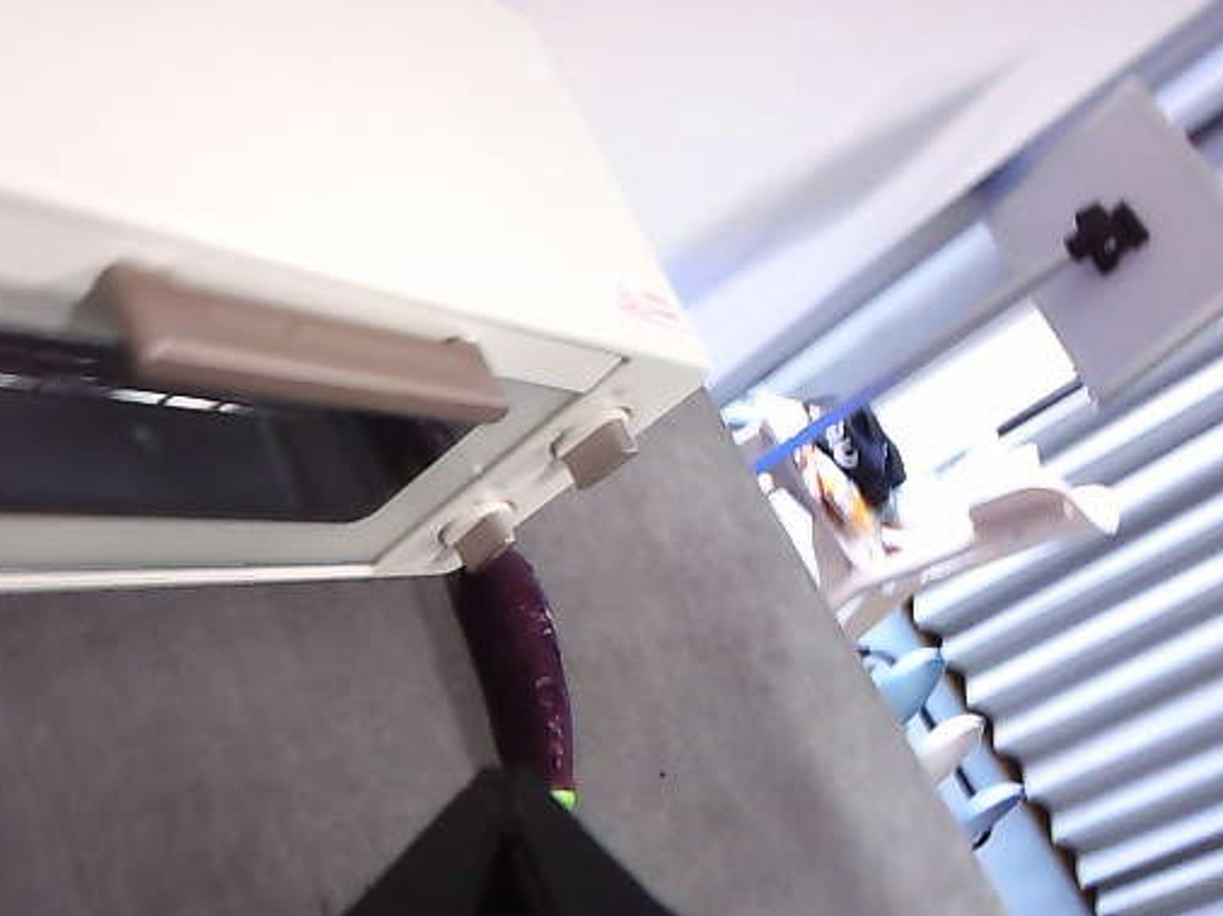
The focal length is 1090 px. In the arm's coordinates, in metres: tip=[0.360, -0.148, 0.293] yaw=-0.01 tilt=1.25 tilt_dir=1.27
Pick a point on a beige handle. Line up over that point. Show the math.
Beige handle: at (213, 344)
Spot straight below the gripper: below the picture
Error right in the picture ≈ -0.029 m
Error up in the picture ≈ 0.162 m
Picture right, in the arm's axes = (cos(yaw), sin(yaw)) = (cos(-0.01), sin(-0.01)) = (1.000, -0.010)
Picture up, in the arm's axes = (-sin(yaw), cos(yaw)) = (0.010, 1.000)
Move = error right × picture right + error up × picture up = -0.029 × (1.000, -0.010) + 0.162 × (0.010, 1.000) = (-0.027, 0.162) m
Target = tip + move = (0.360, -0.148) + (-0.027, 0.162) = (0.333, 0.014) m
Length of the move = √((-0.027)² + 0.162²) = 0.164 m
Lined up before moving (within 0.02 m)? 0.164 ≥ 0.02, so no
